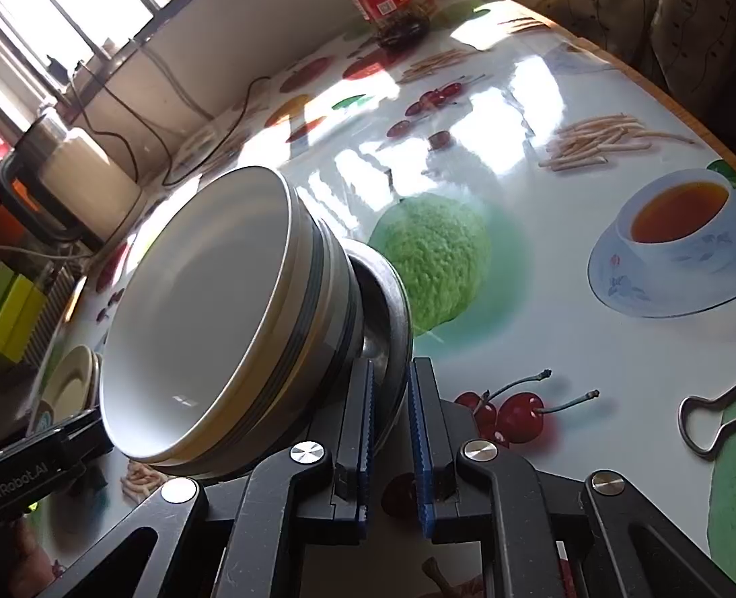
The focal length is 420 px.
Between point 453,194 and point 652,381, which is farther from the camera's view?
point 453,194

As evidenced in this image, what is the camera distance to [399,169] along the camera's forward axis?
0.256 meters

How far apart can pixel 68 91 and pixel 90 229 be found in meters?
0.330

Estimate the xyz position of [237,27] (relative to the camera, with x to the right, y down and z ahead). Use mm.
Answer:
(-218, -434, 544)

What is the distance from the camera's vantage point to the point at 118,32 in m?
0.528

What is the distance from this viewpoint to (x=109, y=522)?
22.4cm

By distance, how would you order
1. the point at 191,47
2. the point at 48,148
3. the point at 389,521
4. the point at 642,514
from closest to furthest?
the point at 642,514
the point at 389,521
the point at 48,148
the point at 191,47

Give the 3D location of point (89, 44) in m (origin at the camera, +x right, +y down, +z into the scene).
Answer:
(-0.516, -0.444, 0.518)

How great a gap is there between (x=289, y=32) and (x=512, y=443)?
26.19 inches

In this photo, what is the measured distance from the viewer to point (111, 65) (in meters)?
0.555

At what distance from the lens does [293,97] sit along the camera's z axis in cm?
46.9

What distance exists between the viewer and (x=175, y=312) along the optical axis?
169 millimetres

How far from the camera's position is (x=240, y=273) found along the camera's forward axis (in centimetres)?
16.0

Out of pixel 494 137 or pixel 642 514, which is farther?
pixel 494 137

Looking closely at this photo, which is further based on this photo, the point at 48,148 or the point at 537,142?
the point at 48,148

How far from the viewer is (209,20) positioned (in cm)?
52.7

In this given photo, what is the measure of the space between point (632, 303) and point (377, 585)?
0.461ft

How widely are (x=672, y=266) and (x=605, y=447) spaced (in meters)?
0.074

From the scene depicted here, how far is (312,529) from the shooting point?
0.068 metres

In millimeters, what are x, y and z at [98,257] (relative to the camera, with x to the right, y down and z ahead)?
(-431, -56, 559)

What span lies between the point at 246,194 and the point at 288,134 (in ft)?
0.926

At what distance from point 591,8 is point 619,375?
45.8 cm

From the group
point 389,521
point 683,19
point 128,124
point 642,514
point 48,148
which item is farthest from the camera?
point 128,124
